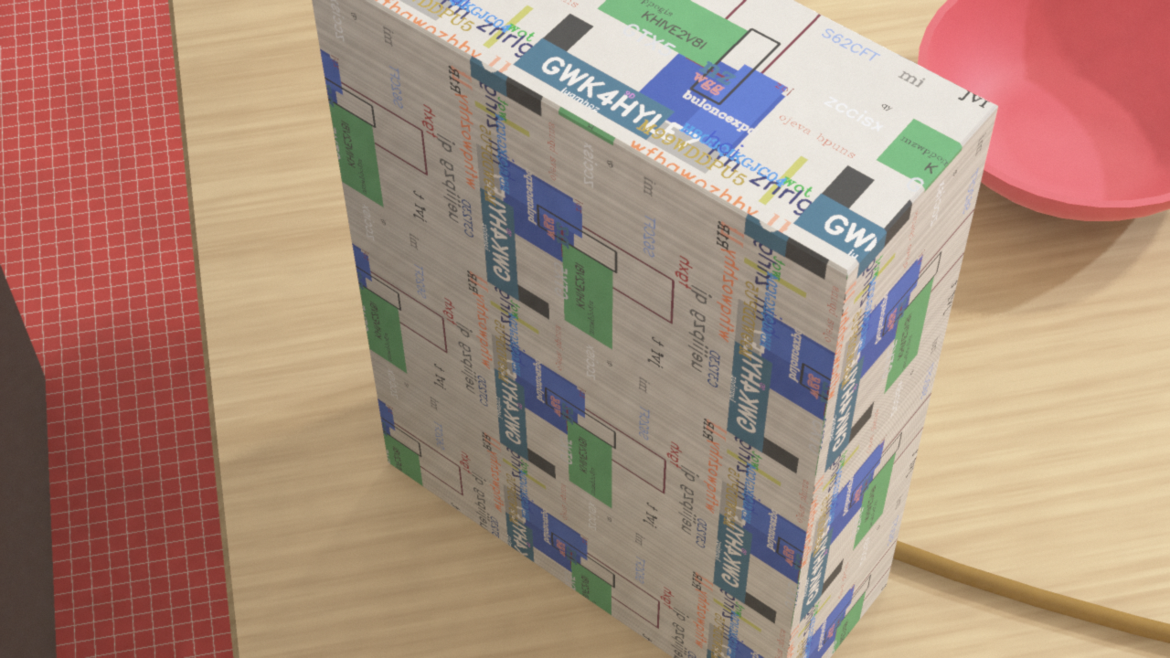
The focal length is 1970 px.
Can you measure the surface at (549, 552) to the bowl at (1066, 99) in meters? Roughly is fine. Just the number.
0.27
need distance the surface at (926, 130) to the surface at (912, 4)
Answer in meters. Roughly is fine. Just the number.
0.34
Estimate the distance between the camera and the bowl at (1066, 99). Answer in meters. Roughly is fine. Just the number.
0.72
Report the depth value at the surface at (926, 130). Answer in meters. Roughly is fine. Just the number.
0.43
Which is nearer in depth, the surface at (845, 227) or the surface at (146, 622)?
surface at (845, 227)
